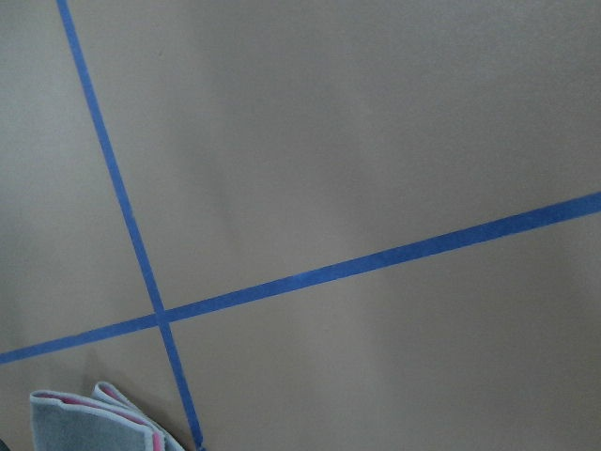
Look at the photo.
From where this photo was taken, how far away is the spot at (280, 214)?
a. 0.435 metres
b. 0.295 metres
b
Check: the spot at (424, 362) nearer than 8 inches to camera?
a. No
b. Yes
a
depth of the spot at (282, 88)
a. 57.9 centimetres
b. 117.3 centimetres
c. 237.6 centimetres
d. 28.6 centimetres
d
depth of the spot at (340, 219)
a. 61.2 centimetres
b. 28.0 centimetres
b
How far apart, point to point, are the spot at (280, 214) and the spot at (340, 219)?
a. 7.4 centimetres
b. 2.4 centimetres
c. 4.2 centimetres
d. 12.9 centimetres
c
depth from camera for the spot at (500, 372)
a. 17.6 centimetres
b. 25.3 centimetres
b
